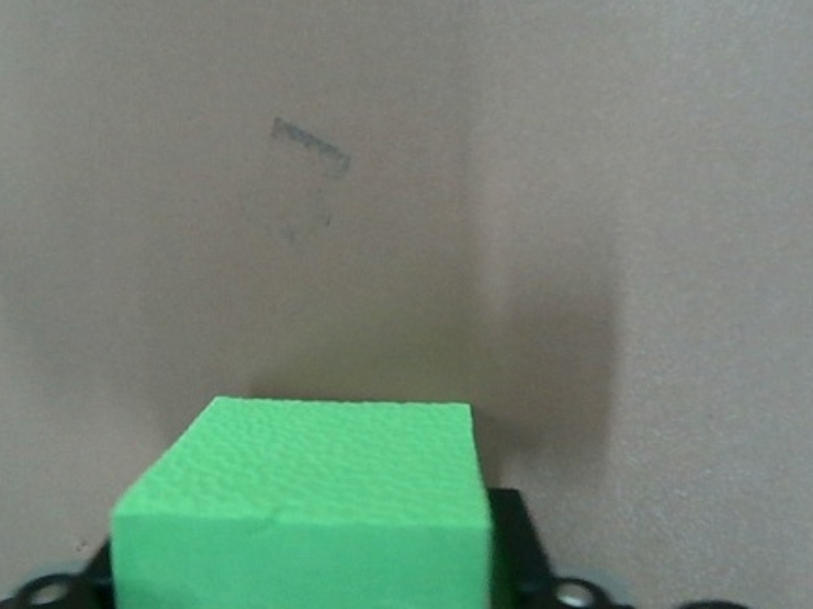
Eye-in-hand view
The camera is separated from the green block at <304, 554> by 10.7 cm.
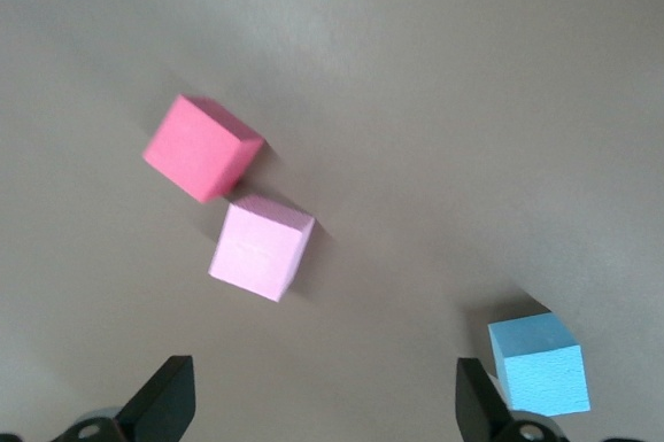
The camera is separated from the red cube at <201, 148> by 34.1 cm.
